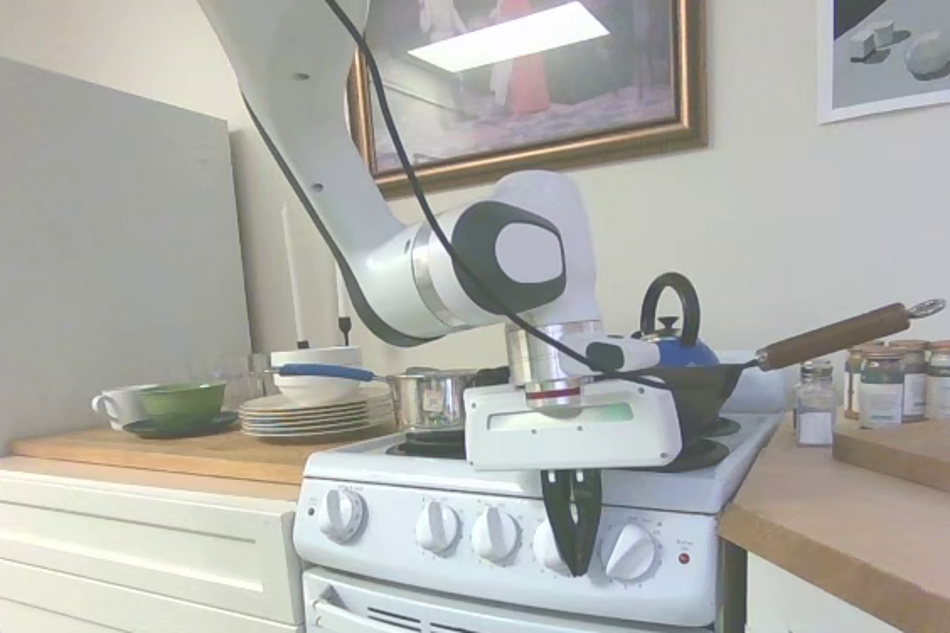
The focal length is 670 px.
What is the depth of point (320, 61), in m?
0.429
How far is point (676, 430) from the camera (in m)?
0.548
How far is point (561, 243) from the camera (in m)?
0.519
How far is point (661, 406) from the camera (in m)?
0.529
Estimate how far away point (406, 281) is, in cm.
51.0
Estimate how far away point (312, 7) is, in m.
0.394
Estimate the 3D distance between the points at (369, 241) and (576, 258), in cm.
17.0
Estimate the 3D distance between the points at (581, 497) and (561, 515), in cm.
2.8
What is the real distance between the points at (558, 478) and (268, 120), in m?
0.363
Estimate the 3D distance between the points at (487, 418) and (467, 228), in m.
0.202
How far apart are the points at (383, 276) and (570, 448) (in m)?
0.212
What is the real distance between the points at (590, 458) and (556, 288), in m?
0.149
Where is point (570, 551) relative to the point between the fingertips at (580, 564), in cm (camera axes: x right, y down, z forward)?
-1.0, -1.4, -0.9
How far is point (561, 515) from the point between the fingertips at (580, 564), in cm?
5.0
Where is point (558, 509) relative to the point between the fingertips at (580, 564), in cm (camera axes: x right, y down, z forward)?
-2.0, -5.1, -0.7
